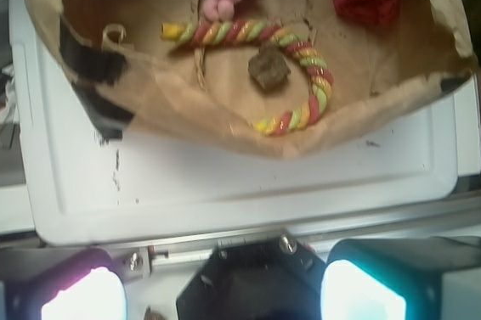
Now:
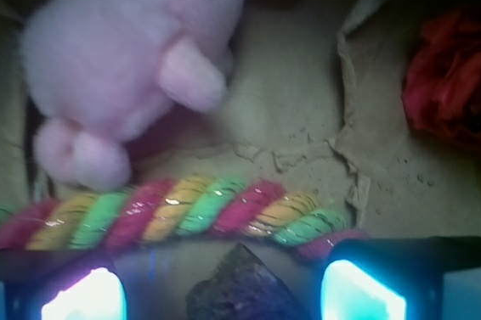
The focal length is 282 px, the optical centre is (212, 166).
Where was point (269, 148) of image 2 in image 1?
[280, 17]
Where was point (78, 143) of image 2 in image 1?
[220, 3]
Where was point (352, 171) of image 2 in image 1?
[310, 26]
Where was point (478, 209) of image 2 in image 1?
[366, 48]
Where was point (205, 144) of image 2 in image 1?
[256, 13]
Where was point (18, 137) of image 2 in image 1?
[193, 4]
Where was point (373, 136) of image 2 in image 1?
[320, 14]
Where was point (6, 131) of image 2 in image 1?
[189, 2]
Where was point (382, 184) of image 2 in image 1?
[322, 33]
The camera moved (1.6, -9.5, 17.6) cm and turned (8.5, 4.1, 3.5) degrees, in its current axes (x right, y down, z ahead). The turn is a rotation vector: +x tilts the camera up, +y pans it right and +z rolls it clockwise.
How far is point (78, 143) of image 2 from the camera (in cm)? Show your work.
Match in image 1: (220, 3)
Lens distortion: too large to triangulate
Depth ≈ 6.9 cm
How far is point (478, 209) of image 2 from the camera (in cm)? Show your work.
Match in image 1: (366, 48)
Lens distortion: too large to triangulate
Depth ≈ 9.7 cm
